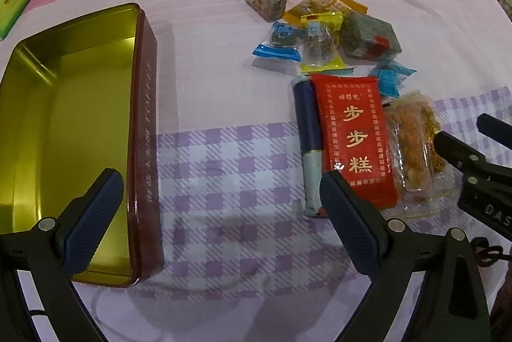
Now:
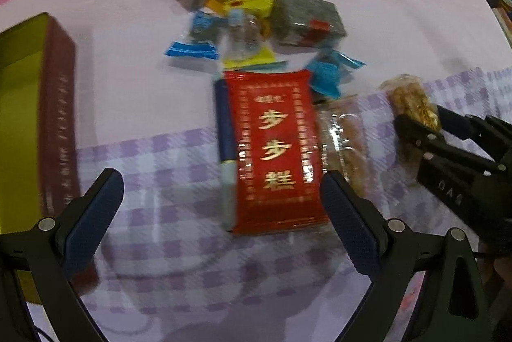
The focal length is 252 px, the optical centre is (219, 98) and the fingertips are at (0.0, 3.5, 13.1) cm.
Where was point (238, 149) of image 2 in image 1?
[323, 138]
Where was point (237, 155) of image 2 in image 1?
[323, 143]
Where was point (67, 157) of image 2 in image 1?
[149, 139]
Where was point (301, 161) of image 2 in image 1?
[376, 150]
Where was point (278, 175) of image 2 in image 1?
[360, 160]
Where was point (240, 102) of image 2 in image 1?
[326, 98]
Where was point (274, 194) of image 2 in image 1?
[357, 177]
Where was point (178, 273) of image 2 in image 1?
[251, 256]
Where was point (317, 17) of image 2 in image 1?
[380, 34]
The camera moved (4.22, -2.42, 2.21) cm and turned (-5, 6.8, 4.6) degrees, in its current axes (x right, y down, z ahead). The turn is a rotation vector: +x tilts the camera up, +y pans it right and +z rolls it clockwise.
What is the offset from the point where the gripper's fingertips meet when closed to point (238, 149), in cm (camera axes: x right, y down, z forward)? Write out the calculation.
Match in image 1: (323, 138)
Lens distortion: too large to triangulate
Depth ≈ 15.3 cm
Right of the camera = (x - centre x) · depth / focal length = (238 - 219) · 15.3 / 252 = 1.2 cm
Down from the camera = (y - centre y) · depth / focal length = (149 - 98) · 15.3 / 252 = 3.1 cm
Offset = (right, down, depth) - fingertips = (1.2, 3.1, 15.3) - (0.0, 3.5, 13.1) = (1.2, -0.4, 2.2) cm
Would closing now pinch that exact spot? no
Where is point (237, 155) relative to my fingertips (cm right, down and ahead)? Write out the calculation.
Match in image 1: (323, 143)
Lens distortion: too large to triangulate
Depth ≈ 15.3 cm
Right of the camera = (x - centre x) · depth / focal length = (237 - 219) · 15.3 / 252 = 1.1 cm
Down from the camera = (y - centre y) · depth / focal length = (155 - 98) · 15.3 / 252 = 3.5 cm
Offset = (right, down, depth) - fingertips = (1.1, 3.5, 15.3) - (0.0, 3.5, 13.1) = (1.1, 0.0, 2.2) cm
Would closing now pinch that exact spot? no
